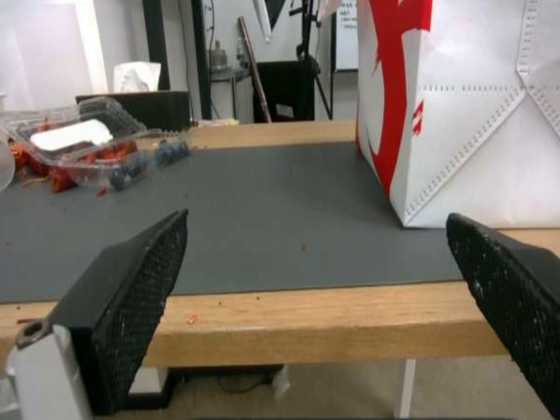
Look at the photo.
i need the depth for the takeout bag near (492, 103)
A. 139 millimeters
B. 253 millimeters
B. 253 millimeters
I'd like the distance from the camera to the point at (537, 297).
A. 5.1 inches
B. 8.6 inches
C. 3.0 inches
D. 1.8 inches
C. 3.0 inches
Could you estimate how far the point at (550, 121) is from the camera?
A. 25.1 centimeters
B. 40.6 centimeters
A. 25.1 centimeters
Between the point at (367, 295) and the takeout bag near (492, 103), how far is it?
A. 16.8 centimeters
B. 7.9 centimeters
A. 16.8 centimeters
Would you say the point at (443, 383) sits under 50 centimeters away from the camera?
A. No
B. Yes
A. No
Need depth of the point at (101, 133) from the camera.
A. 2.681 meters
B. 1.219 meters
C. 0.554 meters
C. 0.554 meters
